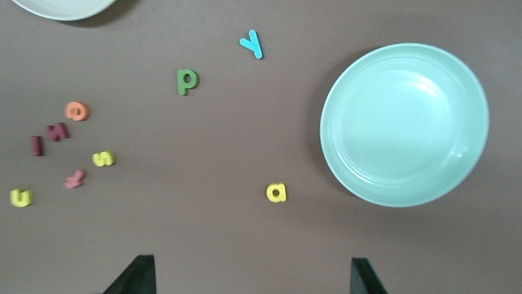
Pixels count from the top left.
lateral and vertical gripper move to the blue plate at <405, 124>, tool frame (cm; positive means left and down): -17.4, -5.4
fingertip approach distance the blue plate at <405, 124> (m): 0.261
